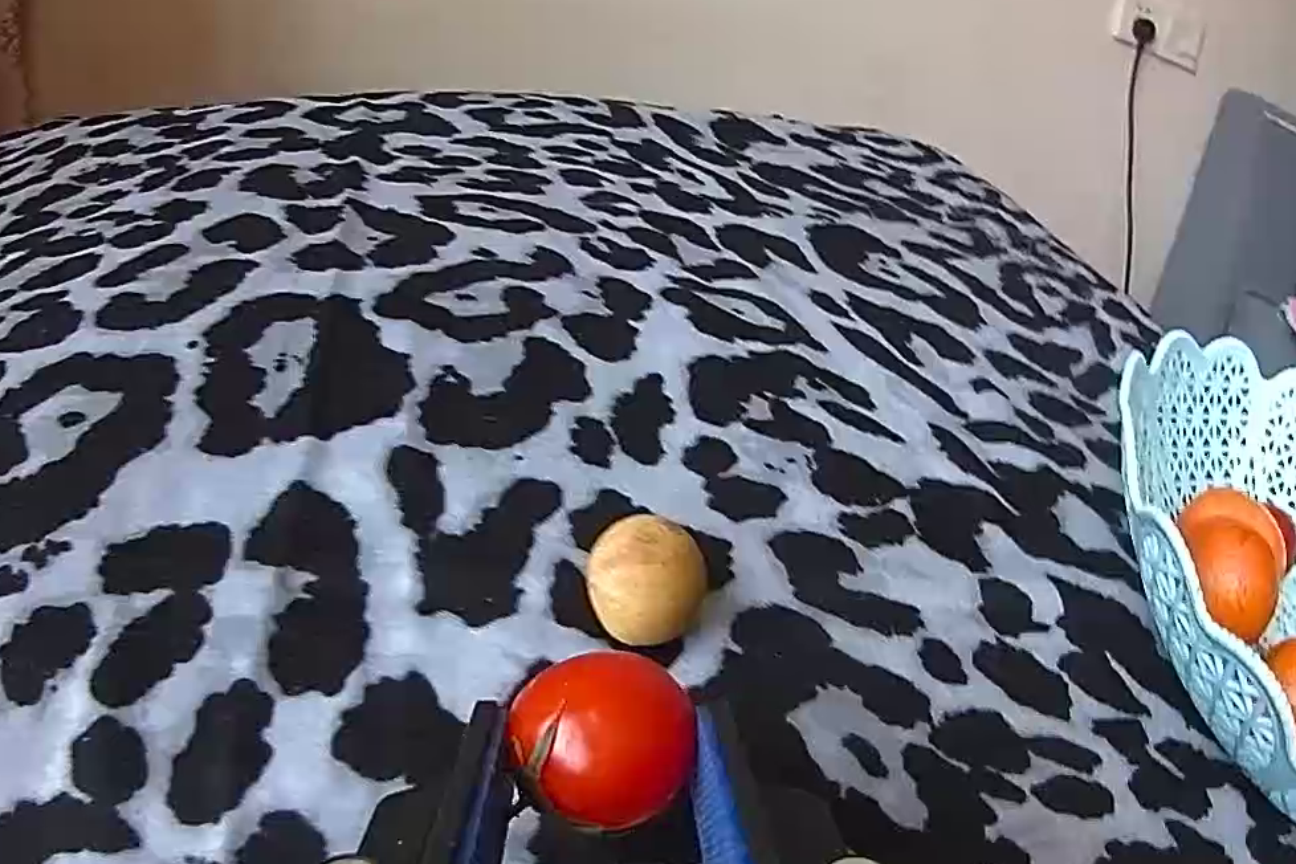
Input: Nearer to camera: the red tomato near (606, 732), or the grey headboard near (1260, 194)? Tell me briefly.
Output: The red tomato is in front.
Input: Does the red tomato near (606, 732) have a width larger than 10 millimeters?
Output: yes
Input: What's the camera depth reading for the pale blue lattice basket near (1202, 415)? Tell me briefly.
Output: Around 236 millimeters.
